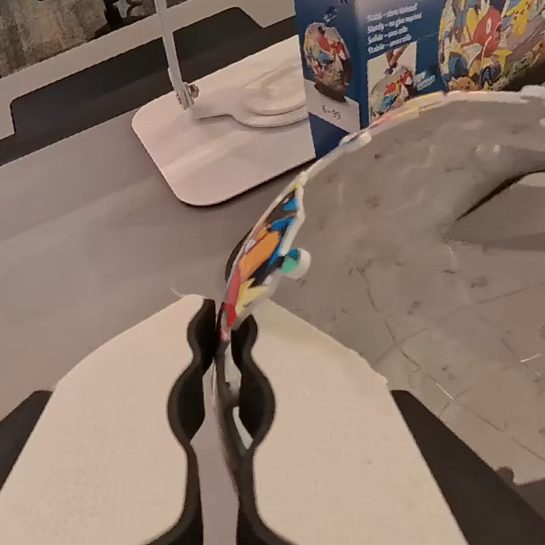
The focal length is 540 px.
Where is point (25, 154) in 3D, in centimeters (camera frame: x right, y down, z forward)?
(-22.2, -10.1, 48.2)

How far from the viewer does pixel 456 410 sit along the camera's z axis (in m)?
0.179

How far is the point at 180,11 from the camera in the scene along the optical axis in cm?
62.3

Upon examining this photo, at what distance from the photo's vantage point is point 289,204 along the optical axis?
0.379 feet

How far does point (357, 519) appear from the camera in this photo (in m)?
0.069

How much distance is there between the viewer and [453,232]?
0.168 meters

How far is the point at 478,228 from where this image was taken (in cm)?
16.5

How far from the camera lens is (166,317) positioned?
11.2 cm

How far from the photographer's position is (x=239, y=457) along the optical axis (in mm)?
115

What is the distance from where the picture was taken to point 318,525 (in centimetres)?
6.8
